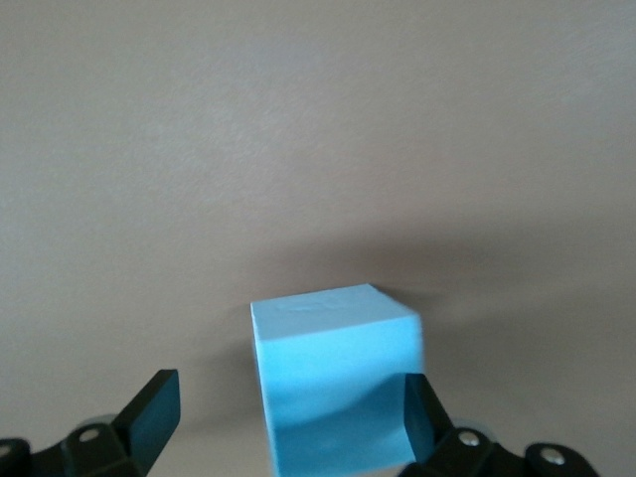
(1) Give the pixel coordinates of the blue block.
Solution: x=334, y=383
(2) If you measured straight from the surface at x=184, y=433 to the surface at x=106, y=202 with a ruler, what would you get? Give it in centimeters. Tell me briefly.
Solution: 13.4 cm or so.
